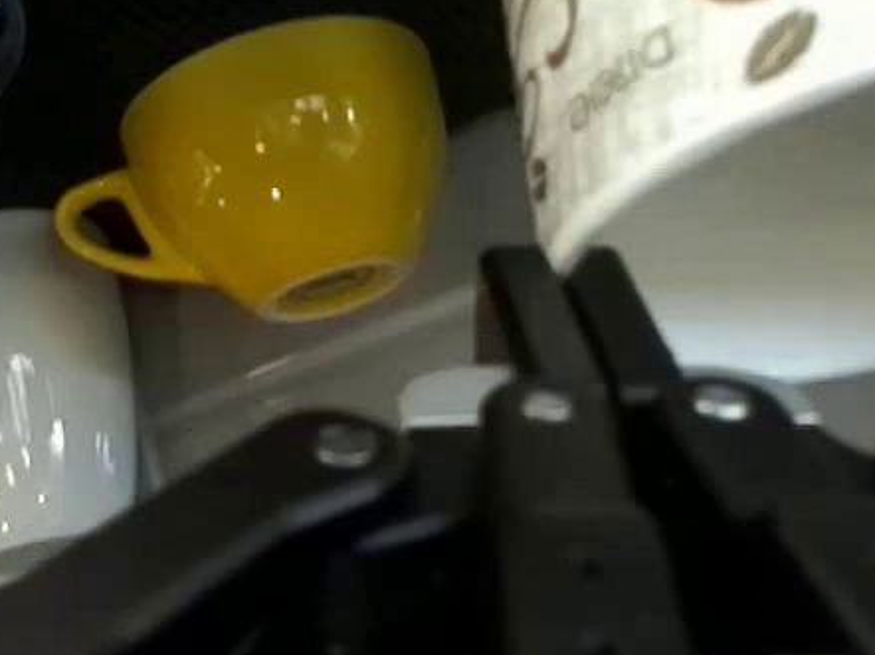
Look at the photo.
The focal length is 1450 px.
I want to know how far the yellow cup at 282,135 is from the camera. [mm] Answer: 381 millimeters from the camera.
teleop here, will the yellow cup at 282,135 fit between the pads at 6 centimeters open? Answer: No
